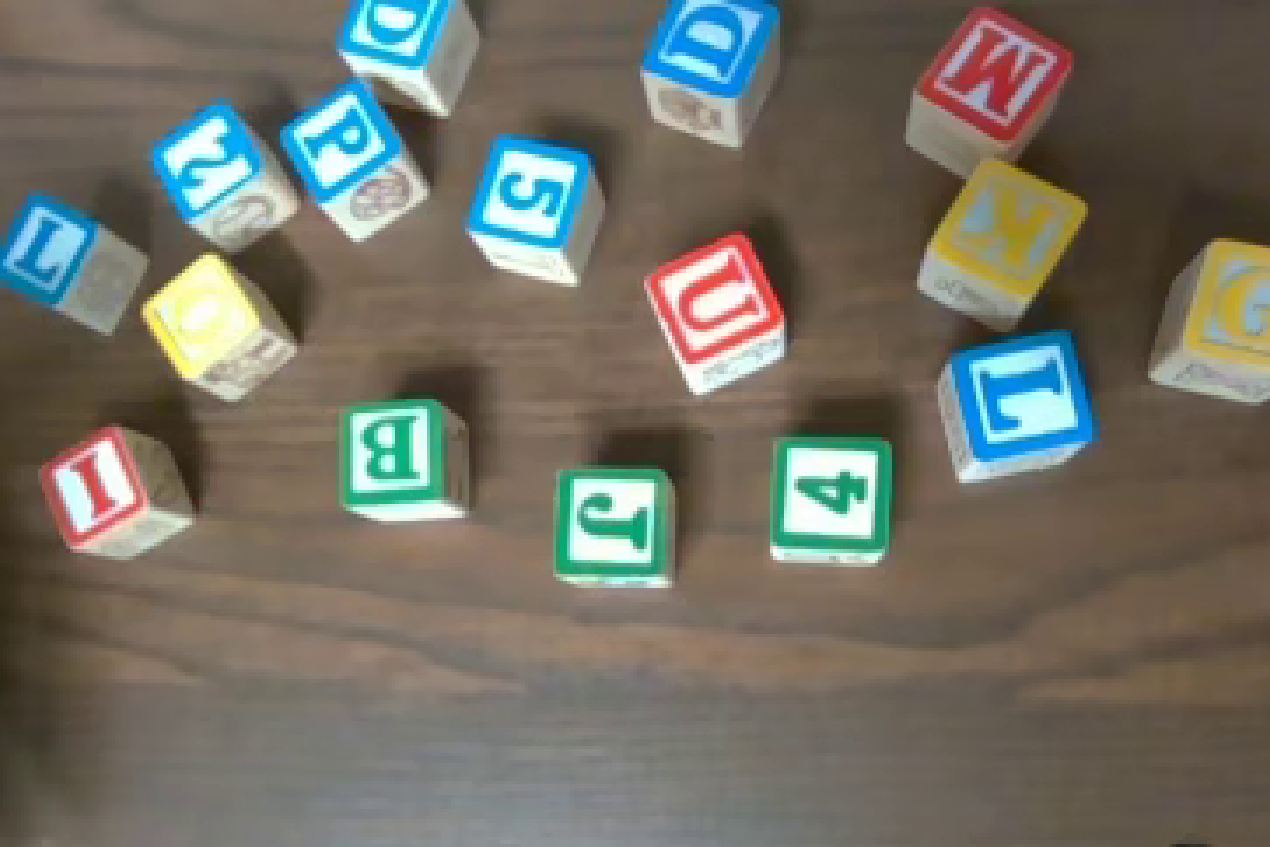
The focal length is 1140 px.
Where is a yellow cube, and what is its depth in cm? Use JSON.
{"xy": [1002, 239], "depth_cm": 29.4}
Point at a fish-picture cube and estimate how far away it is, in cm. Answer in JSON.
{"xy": [711, 57], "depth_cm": 31.6}
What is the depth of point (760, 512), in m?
0.331
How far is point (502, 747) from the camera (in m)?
0.340
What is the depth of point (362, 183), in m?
0.337
